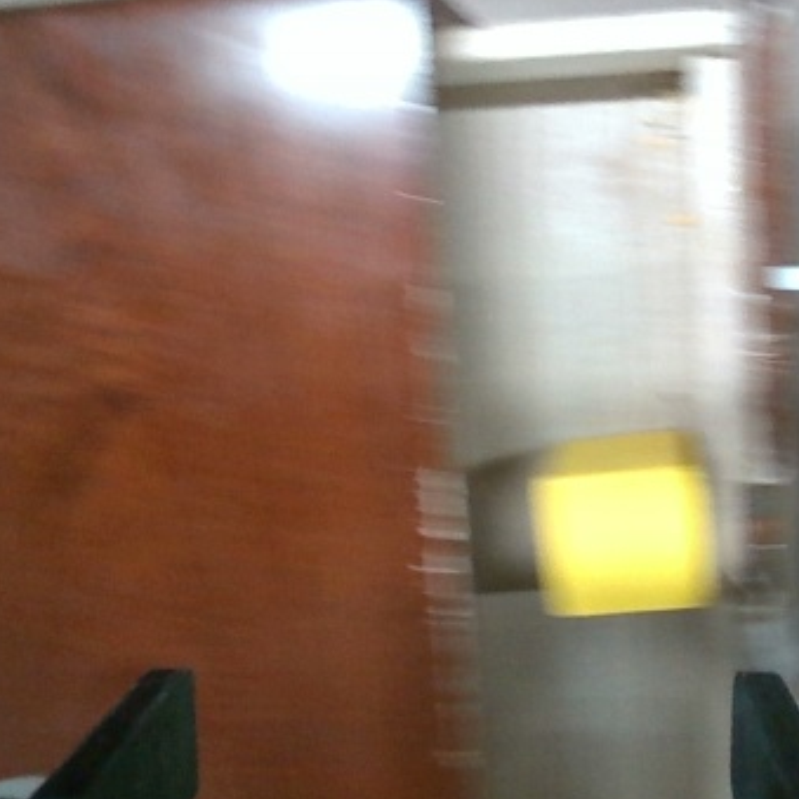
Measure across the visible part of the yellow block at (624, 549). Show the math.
Actual size ≈ 5.8 cm
Edges: (614, 437), (630, 611)
Size in pixels = √((630 − 614)² + (611 − 437)²) = 175 px
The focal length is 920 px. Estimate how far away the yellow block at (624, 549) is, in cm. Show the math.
Depth = focal length × actual size / size in pixels = 920 × 5.8 / 175 = 30.5 cm
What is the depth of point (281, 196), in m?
0.259
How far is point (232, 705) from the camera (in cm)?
28.9
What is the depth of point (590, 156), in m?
0.311
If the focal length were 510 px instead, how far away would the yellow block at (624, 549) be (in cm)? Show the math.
Depth = focal length × actual size / size in pixels = 510 × 5.8 / 175 = 16.9 cm
